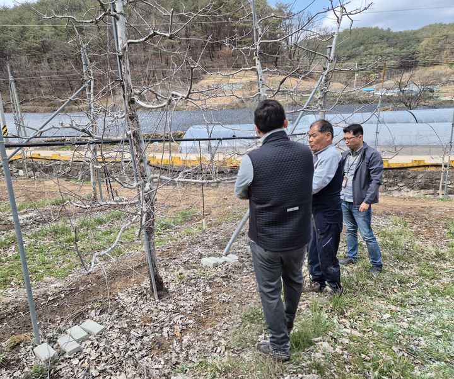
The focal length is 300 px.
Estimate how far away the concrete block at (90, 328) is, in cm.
293.5
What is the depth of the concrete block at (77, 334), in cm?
284.4
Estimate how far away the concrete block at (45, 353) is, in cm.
262.1
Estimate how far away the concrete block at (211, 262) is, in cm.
422.9
